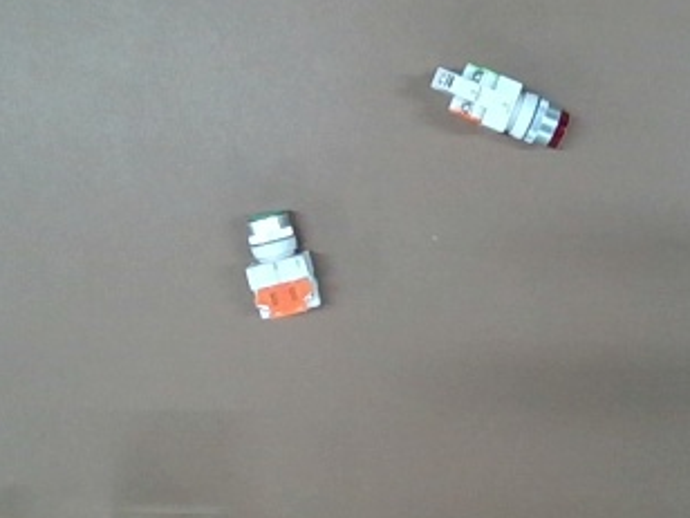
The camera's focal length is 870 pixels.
Prompt: Tell me how far into the scene the point at (x=619, y=158) sits, measured from the camera. Answer in centimetres. Just the number.
Response: 53.5

Prompt: Estimate the camera's range to the point at (x=115, y=335). Answer in centimetres. Just the number.
Response: 57.4

Prompt: What depth would a depth sensor at the camera report for the point at (x=43, y=218) in centimetres? Just the number.
Response: 56.7

Prompt: i need the depth for the point at (x=518, y=463)
Answer in centimetres. Just the number.
Response: 56.4

Prompt: Where along the depth axis is the point at (x=496, y=445), counting from the camera in centimetres? Just the number.
Response: 56.3

Prompt: From the camera, how far is the point at (x=110, y=514) in centimetres? Just the number.
Response: 59.0

Prompt: What is the true 3D distance from the point at (x=619, y=158) to the point at (x=43, y=218) in centimetres? Just the number.
Response: 36.4

Prompt: In this image, is the point at (x=144, y=263) over 88 cm away from the camera? (Y/N)
Response: N

